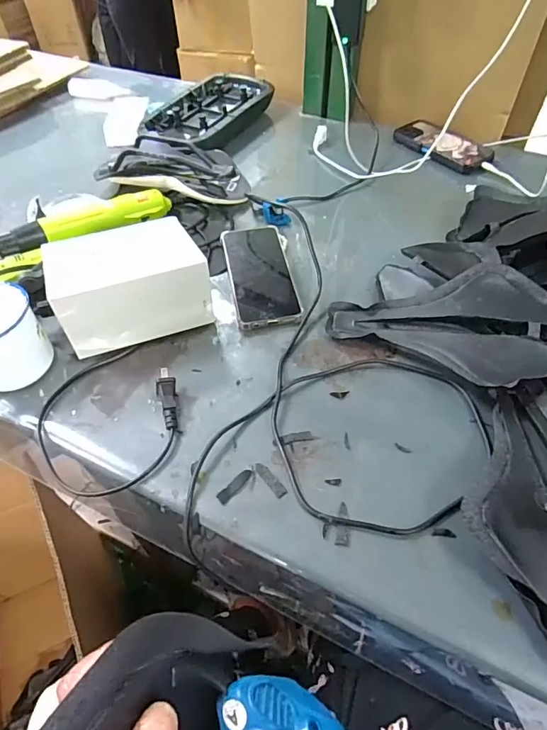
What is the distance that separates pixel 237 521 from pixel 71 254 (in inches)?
12.68

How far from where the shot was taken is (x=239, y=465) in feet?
1.37

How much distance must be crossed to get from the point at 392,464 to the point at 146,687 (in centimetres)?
30.1

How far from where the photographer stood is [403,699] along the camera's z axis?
41.1cm

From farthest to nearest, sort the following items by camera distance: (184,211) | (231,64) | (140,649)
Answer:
(231,64)
(184,211)
(140,649)

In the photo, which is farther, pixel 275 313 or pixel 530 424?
pixel 275 313

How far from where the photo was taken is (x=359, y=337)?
502 millimetres

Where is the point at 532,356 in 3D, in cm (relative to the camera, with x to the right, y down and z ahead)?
(26.4, -0.9, 45.8)

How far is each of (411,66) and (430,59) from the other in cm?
3.6

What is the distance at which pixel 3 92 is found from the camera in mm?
840

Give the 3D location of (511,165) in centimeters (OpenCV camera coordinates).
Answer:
(47.6, -39.9, 89.8)

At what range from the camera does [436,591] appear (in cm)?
35.7

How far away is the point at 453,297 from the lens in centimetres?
50.4

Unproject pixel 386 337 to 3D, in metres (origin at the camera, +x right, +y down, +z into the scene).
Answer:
(0.125, -0.031, 0.497)

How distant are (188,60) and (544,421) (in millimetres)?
1990

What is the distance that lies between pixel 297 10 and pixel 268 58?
0.415 ft

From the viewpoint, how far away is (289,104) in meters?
0.90

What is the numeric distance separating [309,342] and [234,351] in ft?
0.28

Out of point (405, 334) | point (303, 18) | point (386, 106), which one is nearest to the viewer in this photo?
point (405, 334)

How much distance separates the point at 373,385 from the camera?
478 millimetres

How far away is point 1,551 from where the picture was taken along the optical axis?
2.781ft

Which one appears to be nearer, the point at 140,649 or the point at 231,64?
the point at 140,649

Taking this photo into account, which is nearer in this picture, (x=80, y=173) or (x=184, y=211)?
(x=184, y=211)
